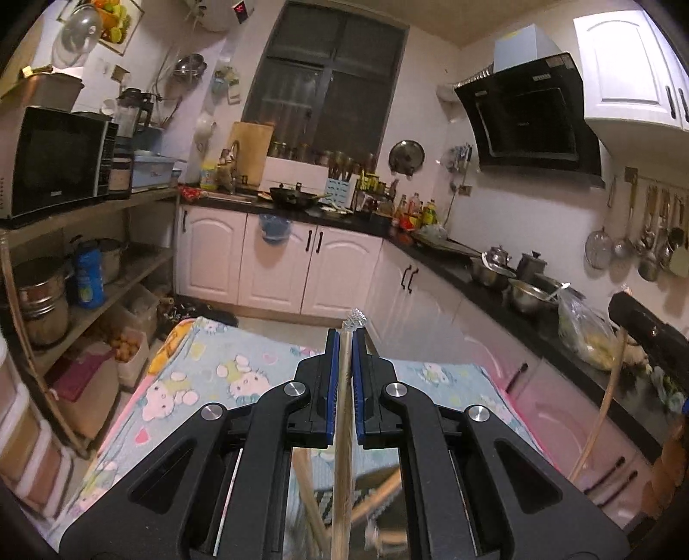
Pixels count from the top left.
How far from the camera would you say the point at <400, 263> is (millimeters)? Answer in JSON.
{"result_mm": 1366}

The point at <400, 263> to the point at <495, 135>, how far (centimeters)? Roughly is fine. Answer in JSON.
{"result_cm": 95}

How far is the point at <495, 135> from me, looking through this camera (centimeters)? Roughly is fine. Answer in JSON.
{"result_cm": 119}

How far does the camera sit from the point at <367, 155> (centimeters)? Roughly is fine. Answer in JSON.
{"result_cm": 199}

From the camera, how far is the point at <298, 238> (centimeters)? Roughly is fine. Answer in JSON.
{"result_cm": 150}

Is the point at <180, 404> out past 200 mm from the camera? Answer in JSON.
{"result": true}

